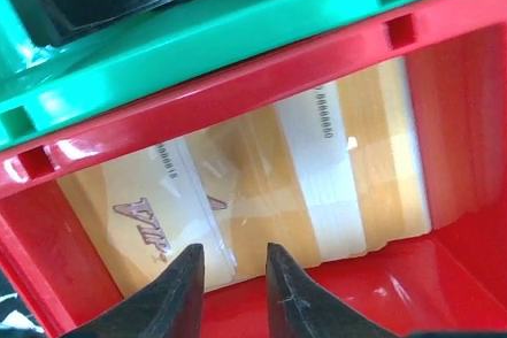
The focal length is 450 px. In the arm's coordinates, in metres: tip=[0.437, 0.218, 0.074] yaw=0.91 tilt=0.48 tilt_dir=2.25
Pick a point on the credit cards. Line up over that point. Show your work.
Credit cards: pixel (250, 192)
Where the gripper would land: (223, 206)
Error right in the image ≈ 0.010 m
Error up in the image ≈ 0.007 m
Image right, in the arm's axes = (cos(yaw), sin(yaw)) = (cos(0.91), sin(0.91)) = (0.614, 0.790)
Image up, in the arm's axes = (-sin(yaw), cos(yaw)) = (-0.790, 0.614)
Move = error right * image right + error up * image up = 0.010 * (0.614, 0.790) + 0.007 * (-0.790, 0.614) = (0.001, 0.012) m
Goal = tip + move = (0.437, 0.218) + (0.001, 0.012) = (0.438, 0.230) m
Length of the move = sqrt(0.001^2 + 0.012^2) = 0.012 m
Already lined up (within 0.02 m)? 0.012 < 0.02, so yes
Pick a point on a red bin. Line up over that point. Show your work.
Red bin: pixel (468, 296)
Where the gripper would land: (223, 206)
Error right in the image ≈ 0.086 m
Error up in the image ≈ -0.023 m
Image right, in the arm's axes = (cos(yaw), sin(yaw)) = (cos(0.91), sin(0.91)) = (0.614, 0.790)
Image up, in the arm's axes = (-sin(yaw), cos(yaw)) = (-0.790, 0.614)
Move = error right * image right + error up * image up = 0.086 * (0.614, 0.790) + (-0.023) * (-0.790, 0.614) = (0.071, 0.054) m
Goal = tip + move = (0.437, 0.218) + (0.071, 0.054) = (0.508, 0.272) m
Length of the move = sqrt(0.071^2 + 0.054^2) = 0.089 m
Already lined up (within 0.02 m)? 0.089 >= 0.02, so no
